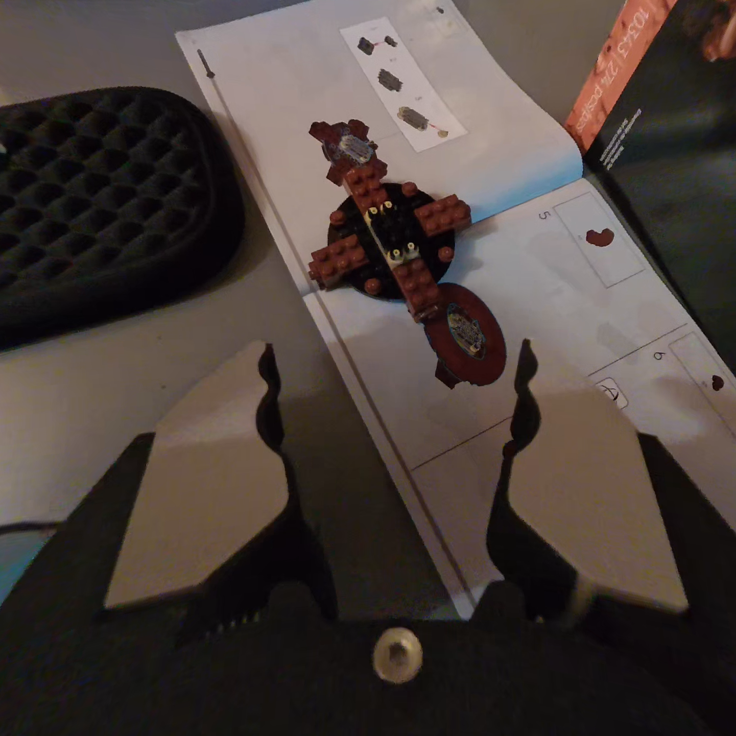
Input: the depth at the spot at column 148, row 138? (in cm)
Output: 22.0cm
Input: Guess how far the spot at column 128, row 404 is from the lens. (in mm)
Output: 198mm
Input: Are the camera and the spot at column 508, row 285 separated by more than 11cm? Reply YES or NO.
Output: YES
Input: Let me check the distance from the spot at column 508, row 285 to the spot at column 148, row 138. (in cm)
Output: 19.9cm
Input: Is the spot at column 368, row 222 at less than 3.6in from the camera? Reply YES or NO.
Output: NO
